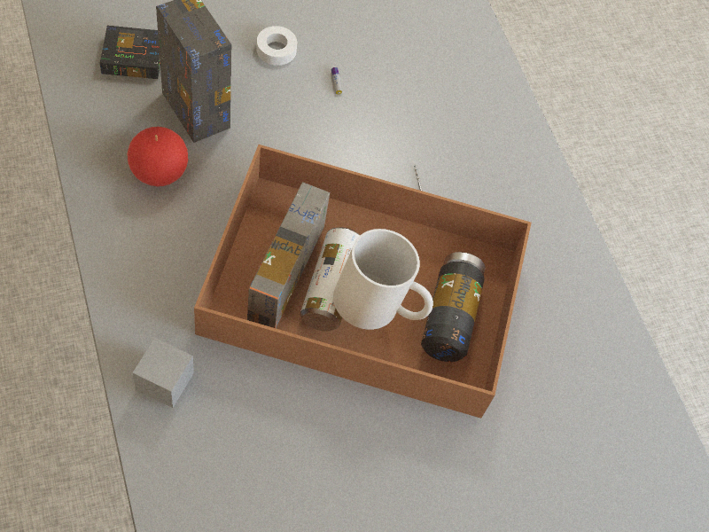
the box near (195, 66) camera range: 1.35 m
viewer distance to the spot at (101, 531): 1.98 m
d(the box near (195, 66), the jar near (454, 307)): 0.45 m
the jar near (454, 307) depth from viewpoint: 1.33 m
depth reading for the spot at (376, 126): 1.54 m
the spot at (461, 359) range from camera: 1.36 m
